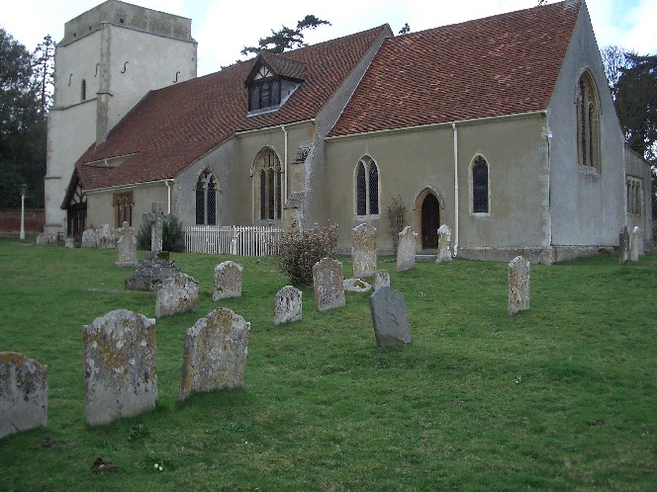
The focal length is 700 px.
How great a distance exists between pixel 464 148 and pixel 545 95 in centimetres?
298

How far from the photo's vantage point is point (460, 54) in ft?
83.3

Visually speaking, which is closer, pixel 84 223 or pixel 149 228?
pixel 149 228

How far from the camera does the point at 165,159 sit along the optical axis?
29.9 meters

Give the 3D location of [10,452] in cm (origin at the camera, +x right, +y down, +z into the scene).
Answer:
(-297, 193, 653)

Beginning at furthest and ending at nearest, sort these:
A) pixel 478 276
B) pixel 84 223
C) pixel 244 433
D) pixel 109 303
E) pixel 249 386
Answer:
1. pixel 84 223
2. pixel 478 276
3. pixel 109 303
4. pixel 249 386
5. pixel 244 433

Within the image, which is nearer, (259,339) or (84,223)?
(259,339)

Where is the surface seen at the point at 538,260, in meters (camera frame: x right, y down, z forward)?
(6.22, 0.42, 20.91)

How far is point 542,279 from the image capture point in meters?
17.3

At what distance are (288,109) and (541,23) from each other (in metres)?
9.72

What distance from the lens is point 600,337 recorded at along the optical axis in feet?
36.9

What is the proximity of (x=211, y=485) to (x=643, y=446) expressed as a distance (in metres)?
4.07

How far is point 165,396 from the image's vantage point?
8268 mm

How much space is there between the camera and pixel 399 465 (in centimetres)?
656

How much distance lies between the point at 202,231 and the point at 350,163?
6.21 meters

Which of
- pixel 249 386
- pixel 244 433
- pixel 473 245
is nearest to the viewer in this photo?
pixel 244 433

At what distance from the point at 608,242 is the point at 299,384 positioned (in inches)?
772

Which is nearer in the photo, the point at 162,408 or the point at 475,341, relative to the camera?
the point at 162,408

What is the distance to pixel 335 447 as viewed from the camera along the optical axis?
702 cm

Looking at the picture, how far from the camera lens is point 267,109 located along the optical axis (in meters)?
28.5

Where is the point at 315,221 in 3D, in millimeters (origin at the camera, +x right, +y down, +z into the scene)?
(-496, -898, 25984)

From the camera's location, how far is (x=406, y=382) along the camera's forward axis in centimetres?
917

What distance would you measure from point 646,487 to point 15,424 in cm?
576
